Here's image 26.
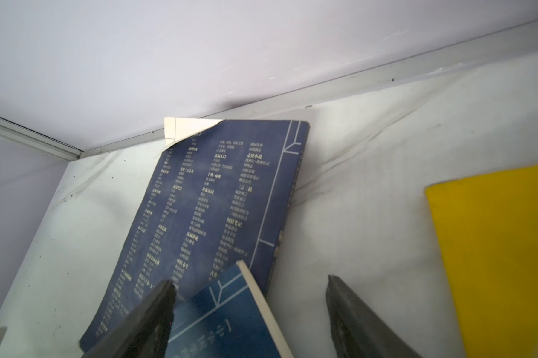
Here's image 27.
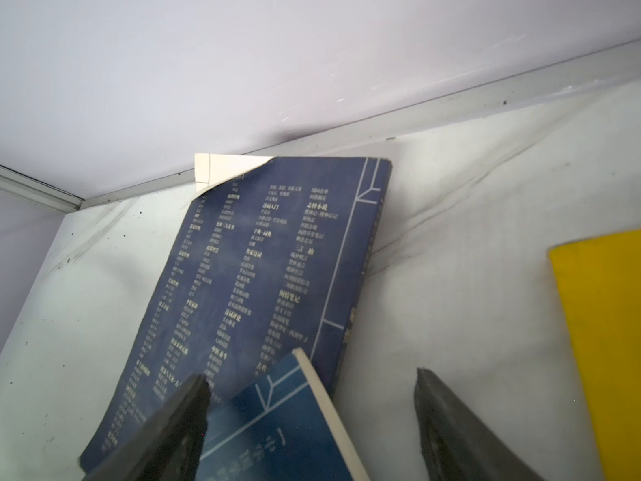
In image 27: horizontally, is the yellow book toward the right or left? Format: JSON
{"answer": "right"}
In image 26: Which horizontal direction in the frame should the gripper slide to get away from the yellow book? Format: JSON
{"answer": "left"}
